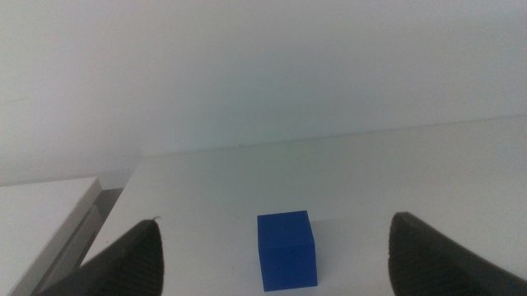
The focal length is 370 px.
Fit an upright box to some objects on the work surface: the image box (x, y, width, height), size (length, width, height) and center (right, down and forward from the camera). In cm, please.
- blue cube: [257, 210, 60, 82]; [4.8, 4.5, 5.6]; [2.2, 10.0, 34.8] cm

